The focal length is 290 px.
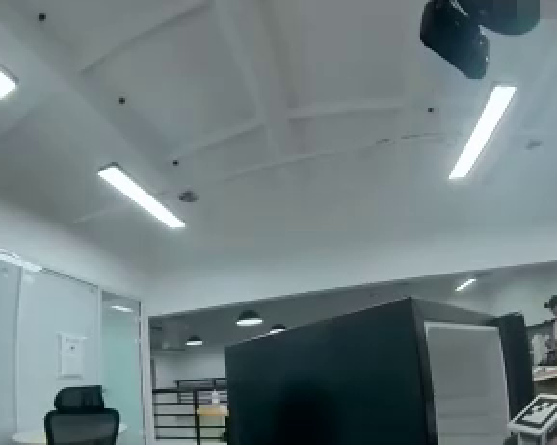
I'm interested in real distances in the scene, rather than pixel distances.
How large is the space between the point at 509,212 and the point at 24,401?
606.9 centimetres

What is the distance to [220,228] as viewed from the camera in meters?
4.35

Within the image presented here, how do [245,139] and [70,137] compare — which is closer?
[70,137]

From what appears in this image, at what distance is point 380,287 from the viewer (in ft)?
12.95

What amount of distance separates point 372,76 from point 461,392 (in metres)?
3.08

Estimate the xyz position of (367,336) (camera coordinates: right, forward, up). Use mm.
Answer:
(89, 265, -107)

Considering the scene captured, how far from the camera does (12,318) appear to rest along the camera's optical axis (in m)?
2.01

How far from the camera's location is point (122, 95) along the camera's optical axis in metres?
2.70

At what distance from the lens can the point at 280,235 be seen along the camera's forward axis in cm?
408.3

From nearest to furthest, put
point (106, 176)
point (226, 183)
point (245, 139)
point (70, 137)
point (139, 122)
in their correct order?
point (106, 176) < point (70, 137) < point (139, 122) < point (245, 139) < point (226, 183)

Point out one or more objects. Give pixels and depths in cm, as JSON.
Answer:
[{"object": "fridge", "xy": [342, 395], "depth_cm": 26.2}]

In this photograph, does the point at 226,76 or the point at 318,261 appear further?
the point at 318,261

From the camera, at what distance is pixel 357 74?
9.467 ft

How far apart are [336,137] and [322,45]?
1.20 metres

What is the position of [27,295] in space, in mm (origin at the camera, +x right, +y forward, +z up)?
(-2493, 2272, -567)

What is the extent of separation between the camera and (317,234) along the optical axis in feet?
13.06

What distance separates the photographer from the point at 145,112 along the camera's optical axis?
2.95m

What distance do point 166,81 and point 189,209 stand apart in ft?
6.59
